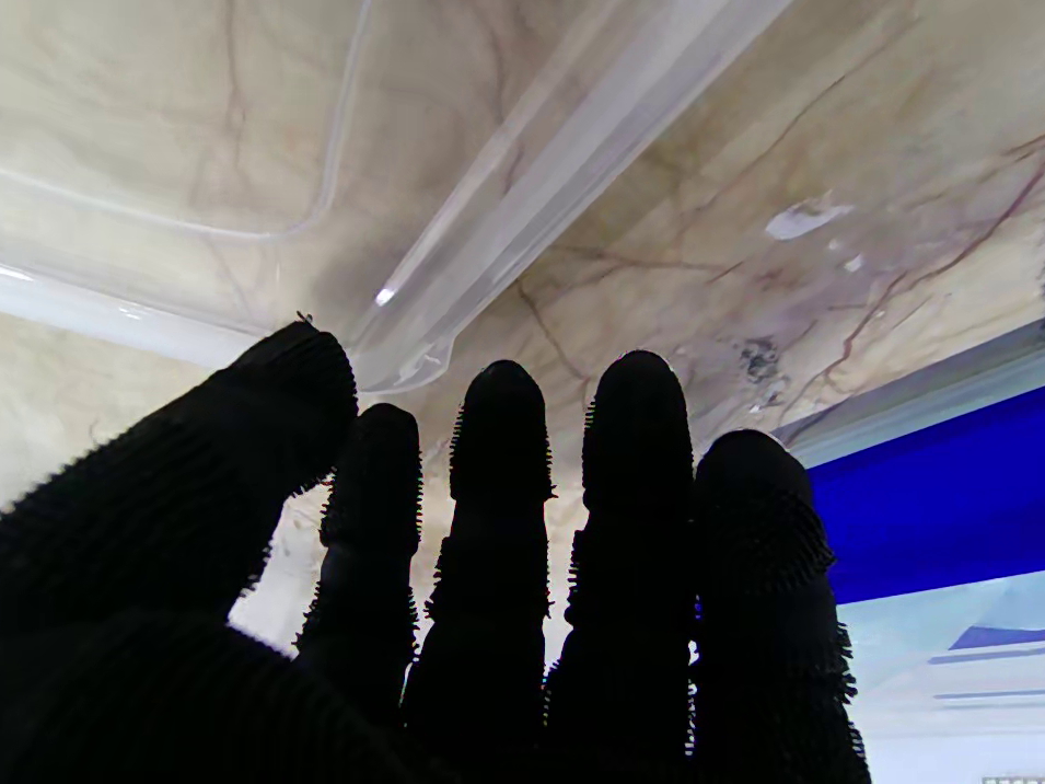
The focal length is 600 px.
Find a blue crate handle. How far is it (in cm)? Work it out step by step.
Pixel: (998, 482)
Endpoints: (1001, 402), (1039, 570)
Span in the image = √((1039 - 1001)² + (570 - 402)²) = 172 px
Actual span ≈ 3.2 cm
Distance = focal length · actual span / span in the image = 600 · 3.2 / 172 = 11.2 cm
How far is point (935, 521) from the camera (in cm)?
12.4
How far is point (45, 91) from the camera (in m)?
0.082
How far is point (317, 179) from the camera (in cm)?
9.4
